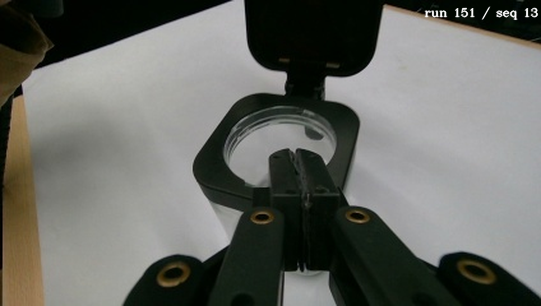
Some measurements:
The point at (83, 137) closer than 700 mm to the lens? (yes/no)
Yes.
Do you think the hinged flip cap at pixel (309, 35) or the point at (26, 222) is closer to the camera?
The hinged flip cap at pixel (309, 35).
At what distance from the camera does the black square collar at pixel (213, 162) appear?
130 mm.
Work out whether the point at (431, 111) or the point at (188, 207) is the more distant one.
The point at (431, 111).
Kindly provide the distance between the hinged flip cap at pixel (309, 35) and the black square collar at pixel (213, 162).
82 mm.
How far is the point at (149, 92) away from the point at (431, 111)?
305 mm.
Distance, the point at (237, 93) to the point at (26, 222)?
220 mm.
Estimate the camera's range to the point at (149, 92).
330 mm.
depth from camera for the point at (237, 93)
310 mm.
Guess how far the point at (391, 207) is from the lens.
197 mm.
